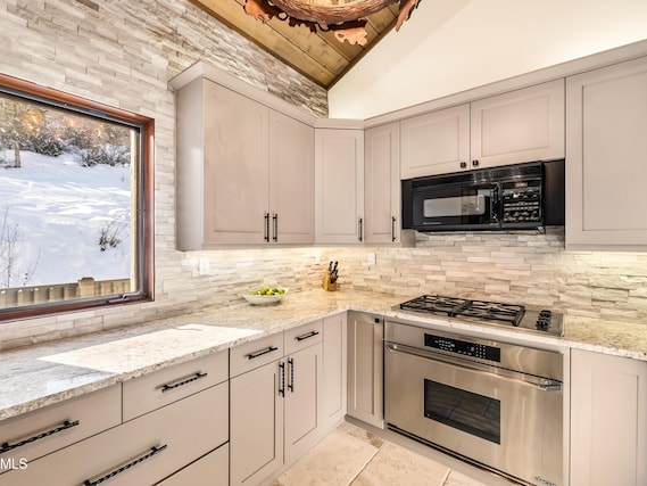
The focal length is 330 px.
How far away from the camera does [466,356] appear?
78.9 inches

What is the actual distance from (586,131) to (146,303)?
270cm

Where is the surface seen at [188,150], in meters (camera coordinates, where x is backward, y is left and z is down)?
(-2.00, 0.83, -0.57)

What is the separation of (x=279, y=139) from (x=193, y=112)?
0.65 metres

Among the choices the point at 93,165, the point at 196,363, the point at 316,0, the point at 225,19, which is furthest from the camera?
the point at 225,19

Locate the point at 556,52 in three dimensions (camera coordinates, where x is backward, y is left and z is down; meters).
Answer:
(-2.32, -1.57, -1.29)

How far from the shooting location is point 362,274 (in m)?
3.18

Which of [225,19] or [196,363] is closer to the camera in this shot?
[196,363]

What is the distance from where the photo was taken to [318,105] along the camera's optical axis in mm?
3343

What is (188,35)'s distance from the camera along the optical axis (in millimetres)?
2128

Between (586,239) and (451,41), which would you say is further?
(451,41)

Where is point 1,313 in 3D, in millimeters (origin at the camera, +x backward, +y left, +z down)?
(-1427, 1450, 317)

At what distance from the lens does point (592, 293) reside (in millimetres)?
2162

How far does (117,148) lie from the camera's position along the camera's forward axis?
73.5 inches

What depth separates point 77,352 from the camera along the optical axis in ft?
4.56

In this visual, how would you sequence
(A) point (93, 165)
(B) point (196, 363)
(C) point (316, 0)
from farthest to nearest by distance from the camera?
1. (A) point (93, 165)
2. (B) point (196, 363)
3. (C) point (316, 0)

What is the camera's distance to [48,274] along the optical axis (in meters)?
1.59

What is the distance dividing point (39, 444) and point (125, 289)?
3.23 feet

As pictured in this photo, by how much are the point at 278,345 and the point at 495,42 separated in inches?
106

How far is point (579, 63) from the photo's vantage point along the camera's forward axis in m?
1.91

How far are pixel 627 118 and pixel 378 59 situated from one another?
1976mm

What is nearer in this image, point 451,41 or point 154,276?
point 154,276

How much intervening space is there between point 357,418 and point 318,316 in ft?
3.06
